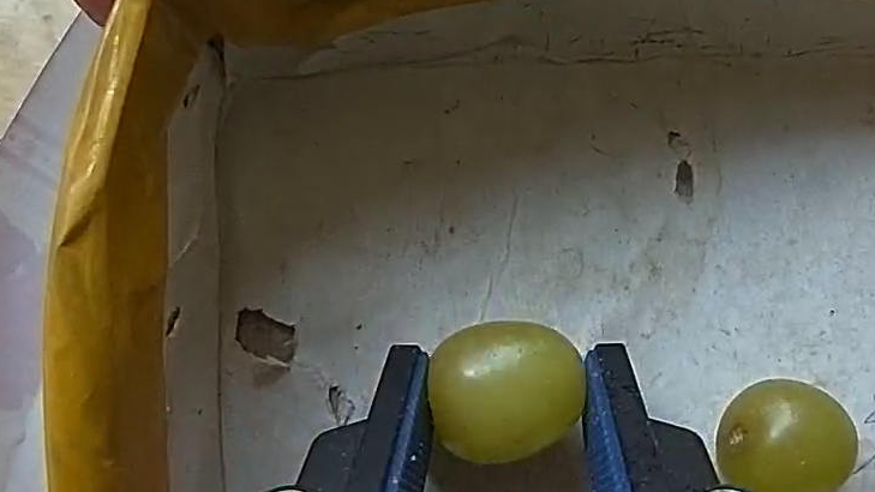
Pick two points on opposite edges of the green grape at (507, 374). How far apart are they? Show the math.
Actual size ≈ 2.2 cm
Endpoints: (507, 322), (507, 461)
Size in pixels = 461 − 322 = 139 px
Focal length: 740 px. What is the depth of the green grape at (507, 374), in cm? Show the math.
Distance from the camera = focal length × actual size ÷ size in pixels = 740 × 2.2 ÷ 139 = 11.7 cm
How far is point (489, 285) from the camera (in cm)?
13.5
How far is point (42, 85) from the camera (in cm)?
13.8
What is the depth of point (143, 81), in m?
0.097
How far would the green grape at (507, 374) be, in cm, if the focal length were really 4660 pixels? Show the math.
Distance from the camera = focal length × actual size ÷ size in pixels = 4660 × 2.2 ÷ 139 = 73.8 cm
